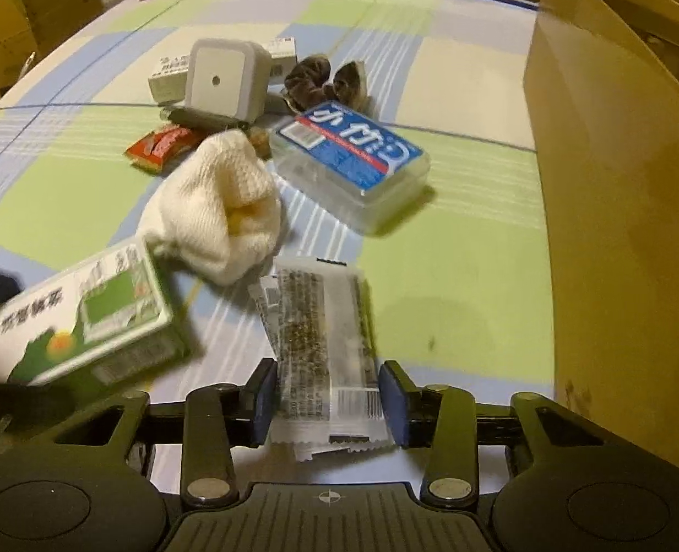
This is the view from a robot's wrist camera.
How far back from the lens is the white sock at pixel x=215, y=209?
16.3 centimeters
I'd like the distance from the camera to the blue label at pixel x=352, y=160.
21.1 centimeters
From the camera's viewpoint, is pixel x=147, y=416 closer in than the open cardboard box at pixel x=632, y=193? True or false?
true
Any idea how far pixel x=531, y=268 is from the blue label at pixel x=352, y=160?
11.2 centimeters
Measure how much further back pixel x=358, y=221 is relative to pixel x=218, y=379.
4.2 centimeters
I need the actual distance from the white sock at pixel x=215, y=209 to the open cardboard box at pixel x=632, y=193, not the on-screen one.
16.1 centimeters
